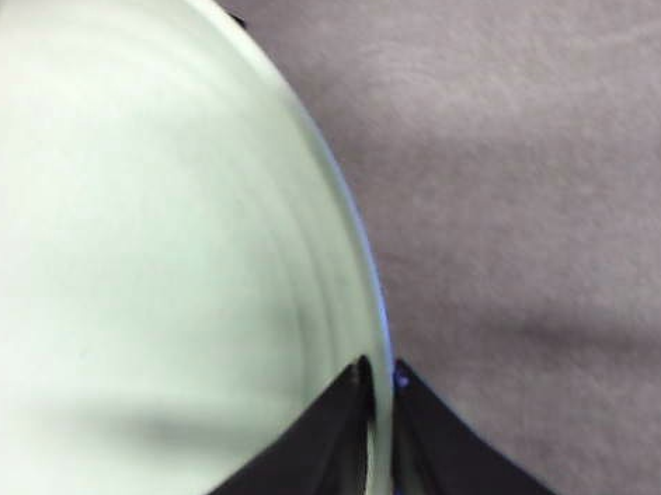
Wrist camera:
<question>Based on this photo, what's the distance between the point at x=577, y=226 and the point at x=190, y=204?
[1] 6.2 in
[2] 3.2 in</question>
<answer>[1] 6.2 in</answer>
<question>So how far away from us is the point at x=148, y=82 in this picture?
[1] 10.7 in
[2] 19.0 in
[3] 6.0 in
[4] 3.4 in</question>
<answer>[3] 6.0 in</answer>
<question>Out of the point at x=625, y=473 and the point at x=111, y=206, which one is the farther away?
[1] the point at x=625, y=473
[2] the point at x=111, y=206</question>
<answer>[1] the point at x=625, y=473</answer>
